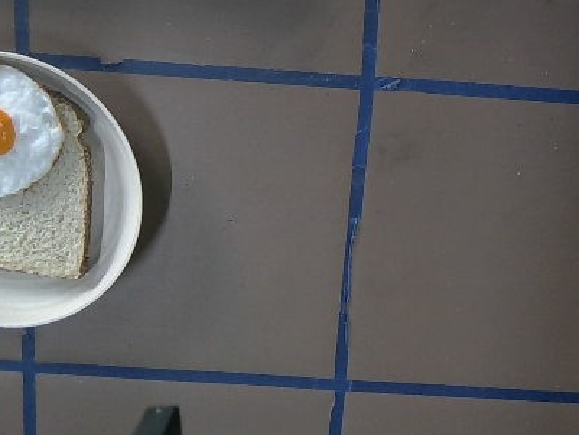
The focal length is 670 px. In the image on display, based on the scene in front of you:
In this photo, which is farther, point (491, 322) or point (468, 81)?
point (491, 322)

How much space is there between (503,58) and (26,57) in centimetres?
32.8

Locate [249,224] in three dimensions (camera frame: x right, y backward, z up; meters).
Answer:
(-0.030, -0.509, -0.005)

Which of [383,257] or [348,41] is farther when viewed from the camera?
[383,257]

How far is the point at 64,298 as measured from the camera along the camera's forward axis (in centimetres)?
51.7

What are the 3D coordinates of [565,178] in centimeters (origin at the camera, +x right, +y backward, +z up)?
(20.5, -48.7, 2.9)

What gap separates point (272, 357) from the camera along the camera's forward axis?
0.538 meters

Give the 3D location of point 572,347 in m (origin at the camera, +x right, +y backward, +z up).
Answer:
(0.223, -0.523, -0.102)

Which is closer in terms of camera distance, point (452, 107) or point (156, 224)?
point (452, 107)

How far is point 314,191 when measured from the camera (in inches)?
19.65

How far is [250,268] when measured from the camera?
518 mm

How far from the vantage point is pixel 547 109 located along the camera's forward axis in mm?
473

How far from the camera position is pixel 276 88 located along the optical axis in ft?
1.574

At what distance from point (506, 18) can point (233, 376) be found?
1.119ft

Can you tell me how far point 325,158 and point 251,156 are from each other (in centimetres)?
5.4

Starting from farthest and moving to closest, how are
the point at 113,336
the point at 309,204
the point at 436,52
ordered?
the point at 113,336, the point at 309,204, the point at 436,52

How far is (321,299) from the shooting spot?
20.56 inches

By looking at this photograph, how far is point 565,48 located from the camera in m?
0.461

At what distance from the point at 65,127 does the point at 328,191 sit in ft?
0.628

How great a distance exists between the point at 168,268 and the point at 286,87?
16.5cm

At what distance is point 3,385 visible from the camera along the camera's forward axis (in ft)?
1.825

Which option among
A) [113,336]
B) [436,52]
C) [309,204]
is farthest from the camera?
[113,336]

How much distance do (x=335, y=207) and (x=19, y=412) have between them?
304mm
